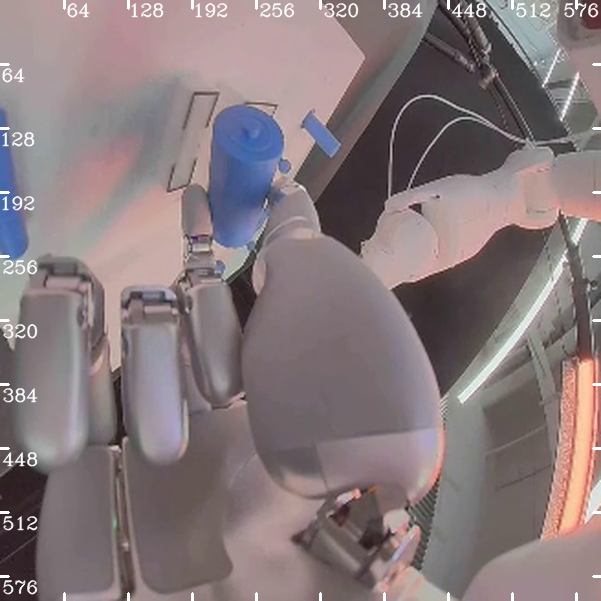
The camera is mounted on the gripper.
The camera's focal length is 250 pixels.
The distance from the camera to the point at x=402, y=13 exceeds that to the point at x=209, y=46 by 17 centimetres.
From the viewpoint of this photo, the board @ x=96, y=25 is 4 centimetres away.
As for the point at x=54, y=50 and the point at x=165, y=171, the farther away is the point at x=165, y=171.
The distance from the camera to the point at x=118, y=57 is 6 centimetres.
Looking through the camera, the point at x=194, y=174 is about 14 centimetres away.
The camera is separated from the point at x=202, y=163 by 14 centimetres.
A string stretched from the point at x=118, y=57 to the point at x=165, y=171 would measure 7 centimetres.
